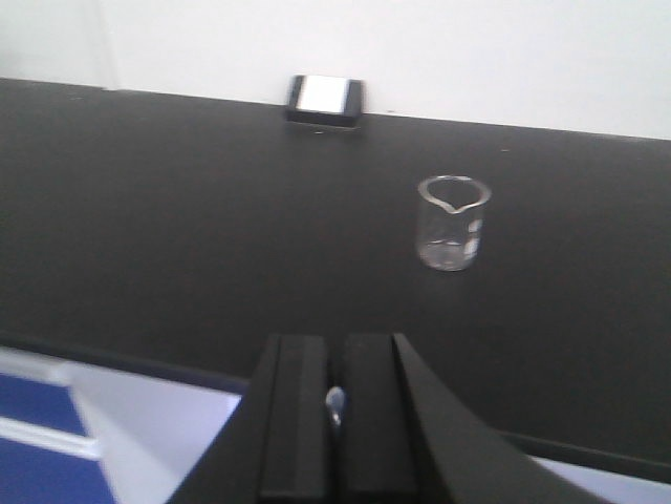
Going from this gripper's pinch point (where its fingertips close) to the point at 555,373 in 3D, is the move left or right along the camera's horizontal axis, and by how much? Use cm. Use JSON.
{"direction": "right", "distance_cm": 20.6}

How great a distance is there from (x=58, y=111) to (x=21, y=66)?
268 mm

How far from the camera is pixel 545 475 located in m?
0.074

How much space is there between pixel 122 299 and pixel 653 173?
32.99 inches

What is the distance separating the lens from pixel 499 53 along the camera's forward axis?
3.211 ft

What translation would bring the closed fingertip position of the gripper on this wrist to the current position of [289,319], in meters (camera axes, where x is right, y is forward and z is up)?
(-0.049, 0.433, -0.061)

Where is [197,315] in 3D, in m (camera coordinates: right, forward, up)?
(-0.148, 0.558, -0.087)

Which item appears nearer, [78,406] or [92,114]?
[78,406]

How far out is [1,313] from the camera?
0.559 metres

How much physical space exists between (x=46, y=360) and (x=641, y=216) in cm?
78.6

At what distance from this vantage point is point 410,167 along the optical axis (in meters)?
0.879

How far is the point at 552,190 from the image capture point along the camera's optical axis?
0.816 meters

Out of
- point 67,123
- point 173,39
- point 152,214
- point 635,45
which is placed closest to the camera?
point 152,214

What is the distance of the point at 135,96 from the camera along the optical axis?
3.790 feet

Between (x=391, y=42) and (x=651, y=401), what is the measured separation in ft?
2.541

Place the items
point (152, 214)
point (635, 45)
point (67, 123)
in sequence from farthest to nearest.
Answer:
1. point (67, 123)
2. point (635, 45)
3. point (152, 214)

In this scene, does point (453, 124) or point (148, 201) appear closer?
point (148, 201)

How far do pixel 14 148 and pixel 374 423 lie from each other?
101.8cm

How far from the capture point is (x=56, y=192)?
30.79 inches

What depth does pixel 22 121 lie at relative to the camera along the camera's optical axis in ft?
3.340

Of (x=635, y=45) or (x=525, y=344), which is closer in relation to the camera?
(x=525, y=344)

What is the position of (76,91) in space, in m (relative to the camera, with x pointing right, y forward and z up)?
(-0.579, 1.168, 0.318)

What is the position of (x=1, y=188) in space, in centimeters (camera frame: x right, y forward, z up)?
(-50.6, 79.2, 6.9)

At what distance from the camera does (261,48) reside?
1072 millimetres

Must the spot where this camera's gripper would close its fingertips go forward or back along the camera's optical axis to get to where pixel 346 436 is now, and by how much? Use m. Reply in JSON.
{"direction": "back", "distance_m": 0.042}

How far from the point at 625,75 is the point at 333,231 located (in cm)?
65.0

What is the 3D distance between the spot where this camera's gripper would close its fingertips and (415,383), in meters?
0.030
